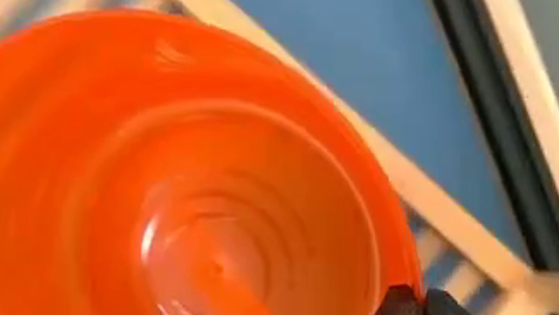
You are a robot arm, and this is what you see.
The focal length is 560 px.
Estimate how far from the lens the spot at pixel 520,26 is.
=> Maybe 29.5 centimeters.
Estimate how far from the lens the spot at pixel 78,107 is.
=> Maybe 14.7 centimeters.
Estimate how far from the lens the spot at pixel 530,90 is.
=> Maybe 28.4 centimeters.
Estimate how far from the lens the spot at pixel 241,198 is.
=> Maybe 15.2 centimeters.
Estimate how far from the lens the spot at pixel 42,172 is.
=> Maybe 15.1 centimeters.
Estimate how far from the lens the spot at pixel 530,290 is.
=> Maybe 24.2 centimeters.
